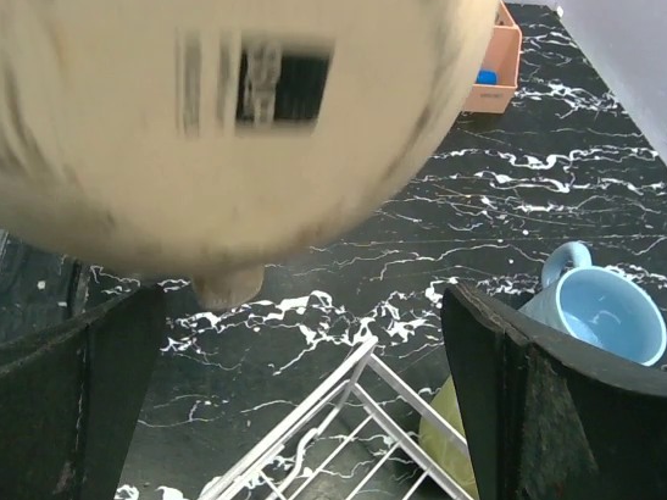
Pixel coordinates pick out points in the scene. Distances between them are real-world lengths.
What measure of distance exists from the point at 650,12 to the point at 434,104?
0.830 meters

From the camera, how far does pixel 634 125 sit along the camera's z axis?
68.2cm

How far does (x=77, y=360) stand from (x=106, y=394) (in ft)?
0.053

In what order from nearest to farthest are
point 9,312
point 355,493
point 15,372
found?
1. point 15,372
2. point 355,493
3. point 9,312

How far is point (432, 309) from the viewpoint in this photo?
45.6 cm

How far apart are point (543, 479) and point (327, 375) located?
1.084 ft

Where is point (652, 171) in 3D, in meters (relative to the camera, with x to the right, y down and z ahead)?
(0.422, -0.104, 0.627)

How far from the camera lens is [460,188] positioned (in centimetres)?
55.3

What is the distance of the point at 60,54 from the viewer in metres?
0.043

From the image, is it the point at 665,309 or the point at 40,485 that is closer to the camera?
the point at 40,485

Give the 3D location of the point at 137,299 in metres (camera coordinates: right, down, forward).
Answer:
(-0.052, 0.013, 0.127)

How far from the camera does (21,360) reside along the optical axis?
0.083 metres

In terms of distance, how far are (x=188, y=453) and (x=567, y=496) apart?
0.332m

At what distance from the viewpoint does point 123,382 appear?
4.67 inches

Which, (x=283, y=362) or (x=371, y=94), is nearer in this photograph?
(x=371, y=94)

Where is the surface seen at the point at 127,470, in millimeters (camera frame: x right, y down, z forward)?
(-147, 157, 342)

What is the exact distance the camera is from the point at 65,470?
94mm

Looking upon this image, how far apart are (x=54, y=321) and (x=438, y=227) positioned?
374 millimetres

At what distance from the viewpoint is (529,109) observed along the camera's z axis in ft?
2.180

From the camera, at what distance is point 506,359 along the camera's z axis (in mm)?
98

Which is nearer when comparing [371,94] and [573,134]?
[371,94]

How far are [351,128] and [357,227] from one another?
0.442 m

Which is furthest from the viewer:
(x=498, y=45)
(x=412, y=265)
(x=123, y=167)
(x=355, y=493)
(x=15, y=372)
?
(x=498, y=45)
